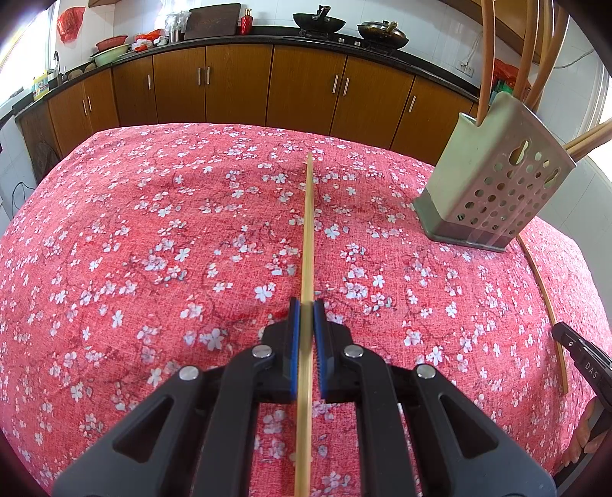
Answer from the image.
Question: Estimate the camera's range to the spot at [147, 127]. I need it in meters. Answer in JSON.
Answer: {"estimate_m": 0.245}

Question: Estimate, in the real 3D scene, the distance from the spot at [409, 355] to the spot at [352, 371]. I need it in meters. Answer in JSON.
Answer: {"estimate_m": 0.072}

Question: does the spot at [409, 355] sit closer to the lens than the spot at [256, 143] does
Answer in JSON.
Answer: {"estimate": true}

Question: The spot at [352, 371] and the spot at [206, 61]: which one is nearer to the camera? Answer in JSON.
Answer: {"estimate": "spot at [352, 371]"}

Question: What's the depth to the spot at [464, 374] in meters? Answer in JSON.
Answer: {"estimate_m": 0.110}

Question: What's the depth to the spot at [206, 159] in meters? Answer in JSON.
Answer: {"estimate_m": 0.205}

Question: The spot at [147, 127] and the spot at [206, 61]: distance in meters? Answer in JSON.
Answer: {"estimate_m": 1.107}

